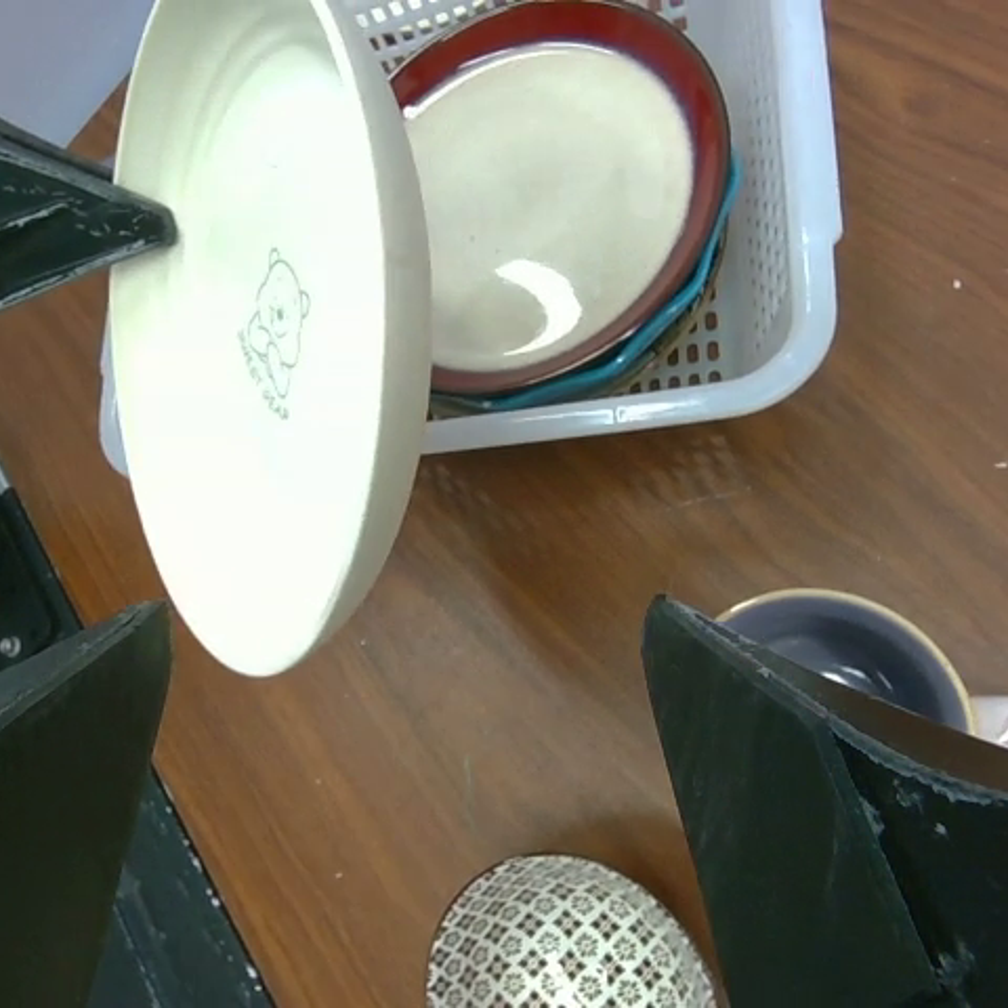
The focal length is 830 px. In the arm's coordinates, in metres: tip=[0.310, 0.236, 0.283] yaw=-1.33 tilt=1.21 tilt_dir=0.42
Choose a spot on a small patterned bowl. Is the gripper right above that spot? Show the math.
Small patterned bowl: at (551, 929)
Going straight down, the gripper lands at: (653, 707)
Offset right in the image ≈ -0.033 m
Offset up in the image ≈ -0.086 m
Image right, in the arm's axes = (cos(yaw), sin(yaw)) = (cos(-1.33), sin(-1.33)) = (0.238, -0.971)
Image up, in the arm's axes = (-sin(yaw), cos(yaw)) = (0.971, 0.238)
Move = offset right × image right + offset up × image up = -0.033 × (0.238, -0.971) + (-0.086) × (0.971, 0.238) = (-0.091, 0.012) m
Goal = tip + move = (0.310, 0.236) + (-0.091, 0.012) = (0.219, 0.248) m
Length of the move = √((-0.091)² + 0.012²) = 0.092 m
Lined up (within 0.02 m)? 0.092 ≥ 0.02, so no
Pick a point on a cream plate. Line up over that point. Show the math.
Cream plate: at (271, 347)
Going straight down, the gripper lands at: (653, 707)
Offset right in the image ≈ -0.069 m
Offset up in the image ≈ 0.096 m
Image right, in the arm's axes = (cos(yaw), sin(yaw)) = (cos(-1.33), sin(-1.33)) = (0.238, -0.971)
Image up, in the arm's axes = (-sin(yaw), cos(yaw)) = (0.971, 0.238)
Move = offset right × image right + offset up × image up = -0.069 × (0.238, -0.971) + 0.096 × (0.971, 0.238) = (0.077, 0.090) m
Goal = tip + move = (0.310, 0.236) + (0.077, 0.090) = (0.387, 0.326) m
Length of the move = √(0.077² + 0.090²) = 0.118 m
Lined up to begin with (within 0.02 m)? 0.118 ≥ 0.02, so no
